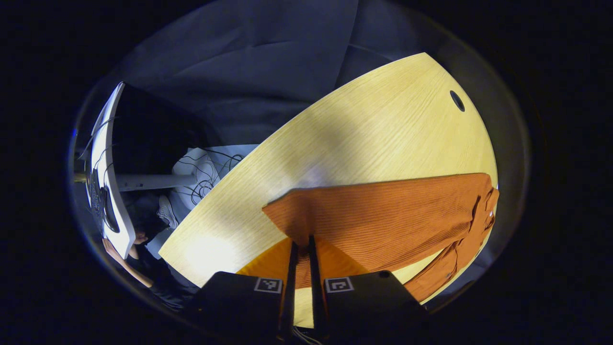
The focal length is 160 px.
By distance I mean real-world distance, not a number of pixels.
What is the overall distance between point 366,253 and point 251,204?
0.132 metres

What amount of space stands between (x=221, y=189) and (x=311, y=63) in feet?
1.750

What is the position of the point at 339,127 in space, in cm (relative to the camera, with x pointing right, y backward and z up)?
(3.3, -13.4, 5.3)

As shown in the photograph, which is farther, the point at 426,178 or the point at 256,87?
the point at 256,87

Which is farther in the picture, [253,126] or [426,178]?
[253,126]

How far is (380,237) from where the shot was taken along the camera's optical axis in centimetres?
13.8

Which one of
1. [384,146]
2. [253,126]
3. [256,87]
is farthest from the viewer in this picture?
[253,126]

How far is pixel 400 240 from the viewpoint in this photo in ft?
0.464

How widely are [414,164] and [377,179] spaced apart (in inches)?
2.25

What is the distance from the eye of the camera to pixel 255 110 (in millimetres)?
729

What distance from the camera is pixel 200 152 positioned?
2.793 ft

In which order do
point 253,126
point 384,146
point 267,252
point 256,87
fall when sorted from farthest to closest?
1. point 253,126
2. point 256,87
3. point 384,146
4. point 267,252

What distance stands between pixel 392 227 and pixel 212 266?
22.0 cm

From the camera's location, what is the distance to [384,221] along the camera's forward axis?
0.138 metres

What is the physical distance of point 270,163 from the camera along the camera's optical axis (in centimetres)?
13.2

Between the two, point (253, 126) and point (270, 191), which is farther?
point (253, 126)

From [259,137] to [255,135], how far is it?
0.029 metres

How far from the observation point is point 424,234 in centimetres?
14.4

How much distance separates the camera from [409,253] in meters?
0.142

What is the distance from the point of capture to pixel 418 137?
0.458 feet

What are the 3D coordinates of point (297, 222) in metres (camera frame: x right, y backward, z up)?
(-0.006, -0.131, -0.046)

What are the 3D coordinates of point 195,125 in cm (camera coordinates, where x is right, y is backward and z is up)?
(-69.5, -74.4, 37.3)
